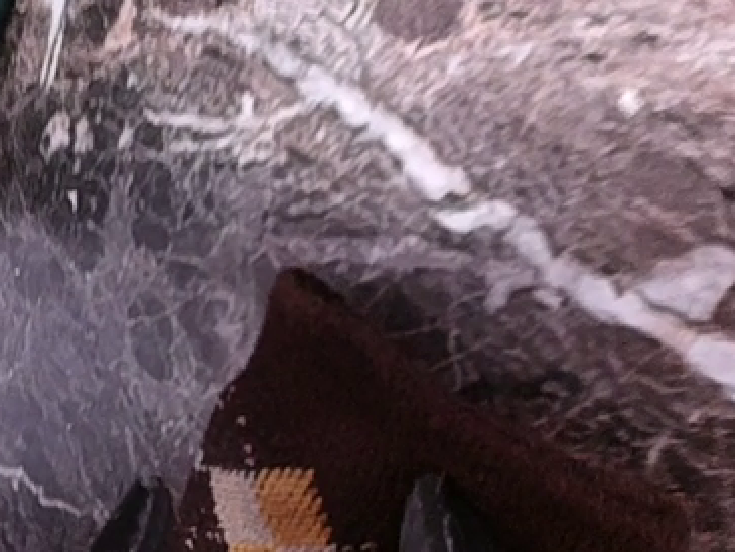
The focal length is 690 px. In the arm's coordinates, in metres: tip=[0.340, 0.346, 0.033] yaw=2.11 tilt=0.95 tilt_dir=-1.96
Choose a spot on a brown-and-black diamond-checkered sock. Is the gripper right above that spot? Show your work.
Brown-and-black diamond-checkered sock: at (323, 436)
Going straight down, the gripper lands at: (384, 492)
Gap right in the picture ≈ -0.011 m
Gap up in the picture ≈ 0.008 m
Picture right, in the arm's axes = (cos(yaw), sin(yaw)) = (cos(2.11), sin(2.11)) = (-0.513, 0.858)
Picture up, in the arm's axes = (-sin(yaw), cos(yaw)) = (-0.858, -0.513)
Move = gap right × picture right + gap up × picture up = -0.011 × (-0.513, 0.858) + 0.008 × (-0.858, -0.513) = (-0.001, -0.014) m
Target = tip + move = (0.340, 0.346) + (-0.001, -0.014) = (0.339, 0.332) m
Length of the move = √((-0.001)² + (-0.014)²) = 0.014 m
Lined up (within 0.02 m)? 0.014 < 0.02, so yes
